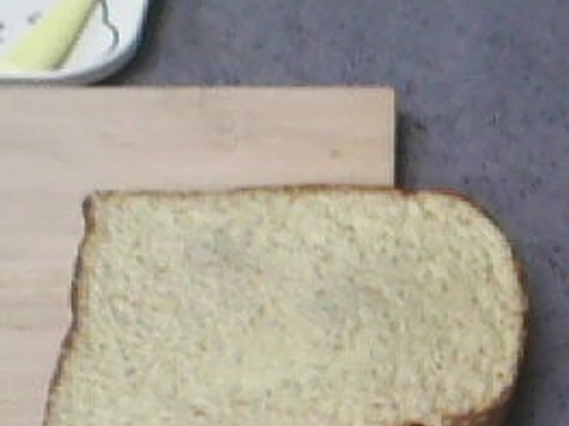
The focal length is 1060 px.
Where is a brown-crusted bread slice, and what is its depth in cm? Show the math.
Position in the image: (278, 334)
Endpoints: (61, 352), (523, 334)
Size in pixels = sqrt((523 - 61)^2 + (352 - 334)^2) = 462 px
Actual size: about 13.9 cm
Distance = focal length * actual size / size in pixels = 1060 * 13.9 / 462 = 31.9 cm
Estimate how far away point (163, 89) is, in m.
0.427
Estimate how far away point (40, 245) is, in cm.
37.1
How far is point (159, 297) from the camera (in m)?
0.334
